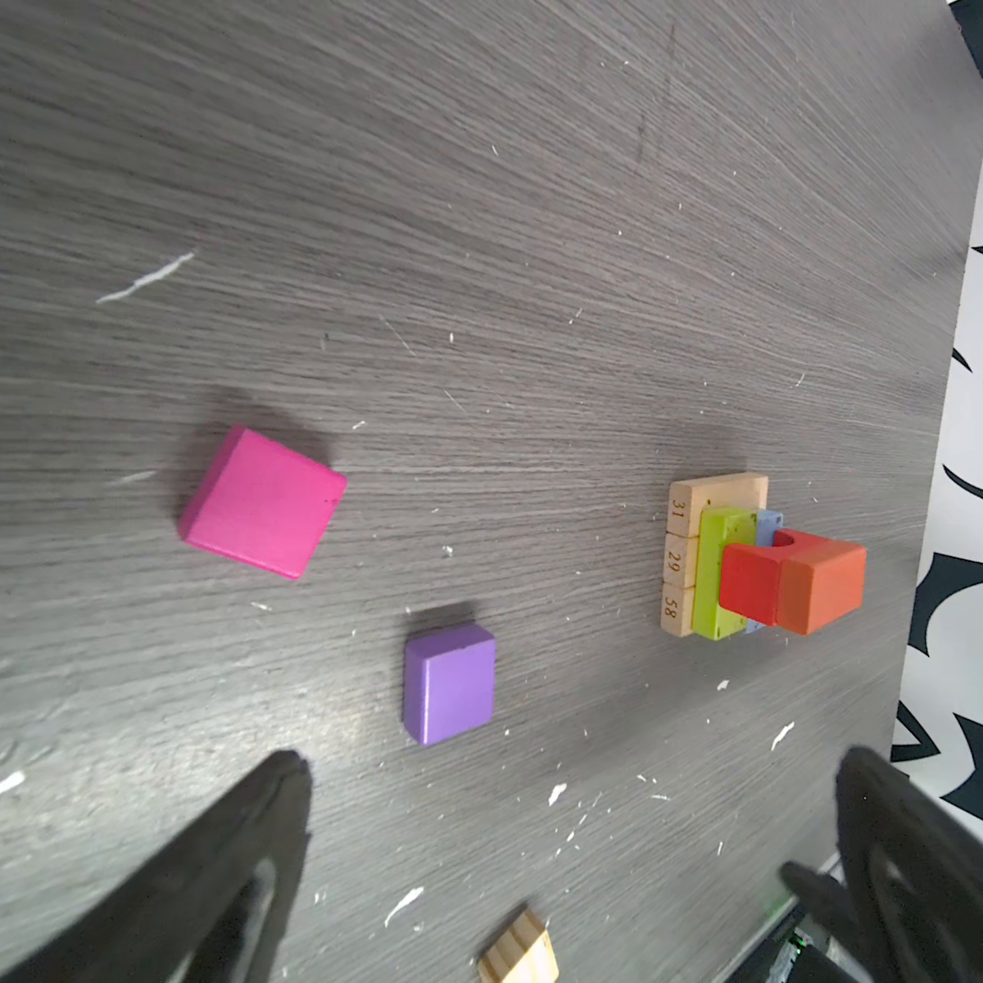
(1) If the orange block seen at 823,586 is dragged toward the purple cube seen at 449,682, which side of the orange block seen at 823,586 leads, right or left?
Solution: left
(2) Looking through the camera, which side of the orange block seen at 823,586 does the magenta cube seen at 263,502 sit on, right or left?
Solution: left
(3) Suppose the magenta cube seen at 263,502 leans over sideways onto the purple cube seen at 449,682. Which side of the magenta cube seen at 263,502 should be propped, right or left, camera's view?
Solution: right
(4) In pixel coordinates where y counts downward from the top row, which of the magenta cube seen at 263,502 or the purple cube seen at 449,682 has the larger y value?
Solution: the purple cube
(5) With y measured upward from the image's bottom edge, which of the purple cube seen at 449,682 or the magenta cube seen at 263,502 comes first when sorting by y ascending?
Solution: the purple cube
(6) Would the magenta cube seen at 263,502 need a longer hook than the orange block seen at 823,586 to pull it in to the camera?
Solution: no
